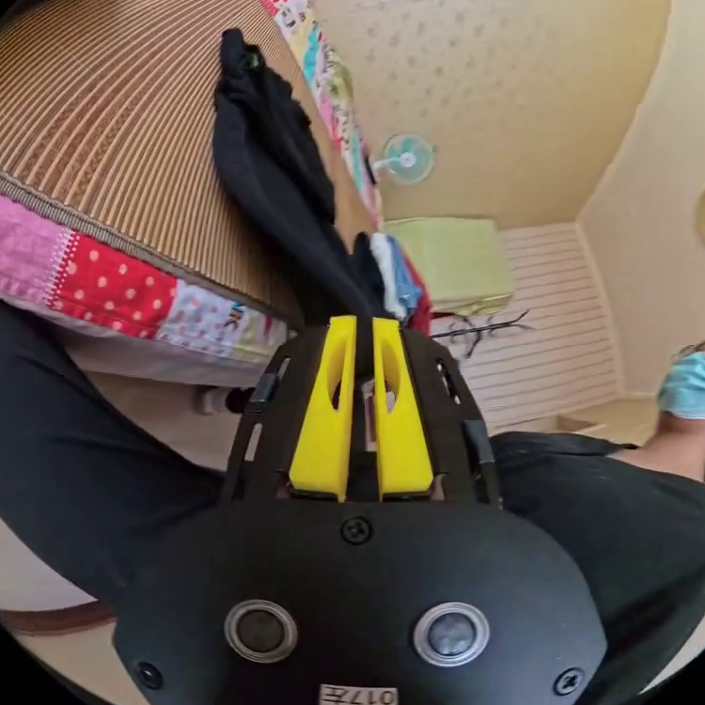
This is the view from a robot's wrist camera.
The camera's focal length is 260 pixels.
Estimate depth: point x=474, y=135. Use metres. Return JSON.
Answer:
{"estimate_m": 1.47}
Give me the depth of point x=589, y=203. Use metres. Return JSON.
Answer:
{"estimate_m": 1.99}
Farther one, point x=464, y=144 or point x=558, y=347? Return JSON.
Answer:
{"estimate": "point x=558, y=347"}
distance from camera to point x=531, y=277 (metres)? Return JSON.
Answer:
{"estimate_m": 2.57}
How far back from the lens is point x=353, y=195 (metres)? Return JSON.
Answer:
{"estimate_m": 1.06}
